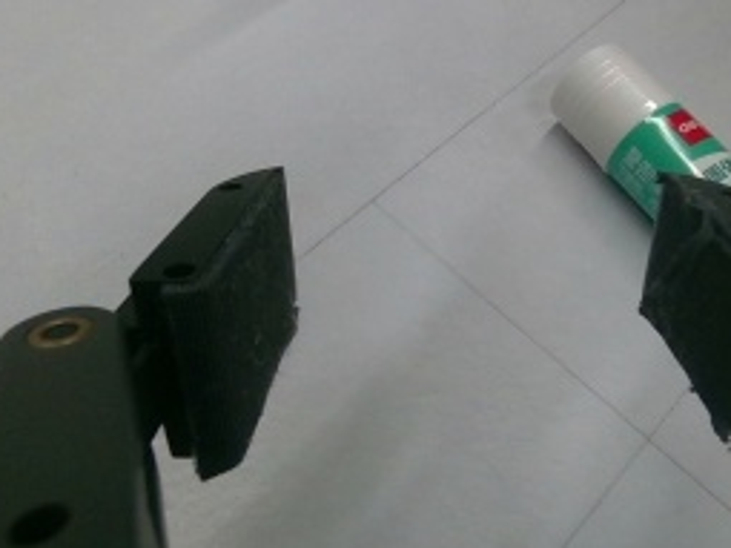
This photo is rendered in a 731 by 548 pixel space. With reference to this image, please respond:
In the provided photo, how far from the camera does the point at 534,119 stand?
0.600ft

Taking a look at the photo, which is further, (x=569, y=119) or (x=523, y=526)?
(x=569, y=119)

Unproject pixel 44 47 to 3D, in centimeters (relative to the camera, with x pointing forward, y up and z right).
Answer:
(20.5, 7.1, -9.9)

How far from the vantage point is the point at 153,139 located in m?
0.185

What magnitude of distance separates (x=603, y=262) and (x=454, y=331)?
0.045 m

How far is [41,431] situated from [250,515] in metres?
0.079

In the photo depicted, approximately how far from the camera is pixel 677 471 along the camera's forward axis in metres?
0.133

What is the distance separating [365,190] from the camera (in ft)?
0.569

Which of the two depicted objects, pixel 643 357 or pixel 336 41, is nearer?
pixel 643 357

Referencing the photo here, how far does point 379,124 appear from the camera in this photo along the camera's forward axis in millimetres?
185

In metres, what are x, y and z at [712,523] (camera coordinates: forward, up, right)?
(0.128, -0.054, 0.076)

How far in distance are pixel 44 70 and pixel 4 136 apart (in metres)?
0.026

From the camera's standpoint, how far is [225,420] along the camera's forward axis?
0.283 ft

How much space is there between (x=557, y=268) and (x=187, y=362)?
10.7 centimetres

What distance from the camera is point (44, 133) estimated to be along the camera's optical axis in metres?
0.188

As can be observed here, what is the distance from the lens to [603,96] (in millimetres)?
157

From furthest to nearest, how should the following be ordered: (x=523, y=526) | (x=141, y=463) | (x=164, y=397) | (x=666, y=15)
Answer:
(x=666, y=15) > (x=523, y=526) > (x=164, y=397) > (x=141, y=463)

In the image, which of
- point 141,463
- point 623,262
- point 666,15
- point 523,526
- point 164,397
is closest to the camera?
point 141,463

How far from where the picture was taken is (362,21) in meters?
0.205

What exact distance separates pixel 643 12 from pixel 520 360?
135 millimetres

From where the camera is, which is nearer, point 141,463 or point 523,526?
point 141,463

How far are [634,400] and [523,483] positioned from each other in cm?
3.4

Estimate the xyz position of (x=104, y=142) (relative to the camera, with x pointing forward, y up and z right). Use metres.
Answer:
(0.186, 0.038, -0.074)
